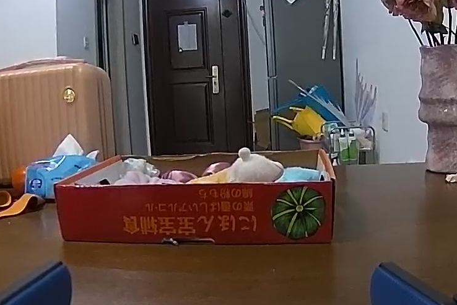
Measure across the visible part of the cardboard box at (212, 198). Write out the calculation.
Real span ≈ 32.2 cm
Opposite edges: (56, 201), (334, 196)
Span in pixels = √((334 - 56)² + (201 - 196)²) = 278 px
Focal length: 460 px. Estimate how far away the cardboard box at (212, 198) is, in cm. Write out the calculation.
Distance = focal length · real span / span in pixels = 460 · 32.2 / 278 = 53.3 cm
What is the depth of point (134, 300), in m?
0.378
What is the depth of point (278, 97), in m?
3.430
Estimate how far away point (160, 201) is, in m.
0.511
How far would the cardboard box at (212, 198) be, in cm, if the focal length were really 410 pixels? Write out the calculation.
Distance = focal length · real span / span in pixels = 410 · 32.2 / 278 = 47.5 cm
